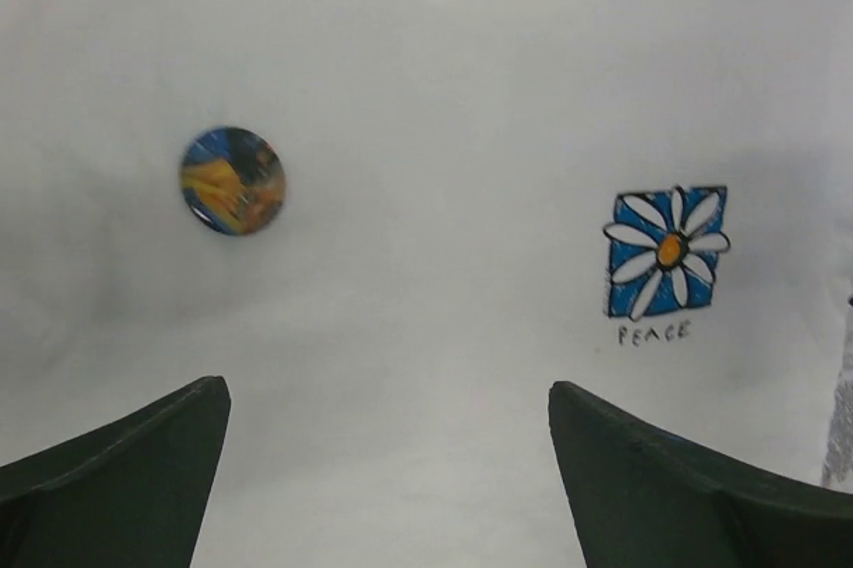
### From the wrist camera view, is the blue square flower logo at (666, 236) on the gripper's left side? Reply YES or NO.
NO.

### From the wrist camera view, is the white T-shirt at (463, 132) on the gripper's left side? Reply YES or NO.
NO.

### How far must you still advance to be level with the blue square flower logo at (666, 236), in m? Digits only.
0.150

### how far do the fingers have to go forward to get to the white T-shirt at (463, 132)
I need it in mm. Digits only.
153

